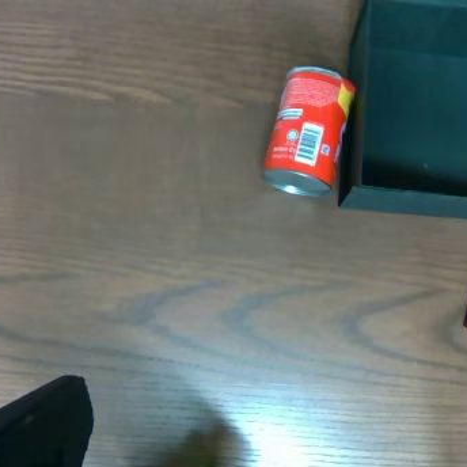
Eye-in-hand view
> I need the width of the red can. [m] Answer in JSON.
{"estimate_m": 0.060}
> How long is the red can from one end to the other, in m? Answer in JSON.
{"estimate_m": 0.117}
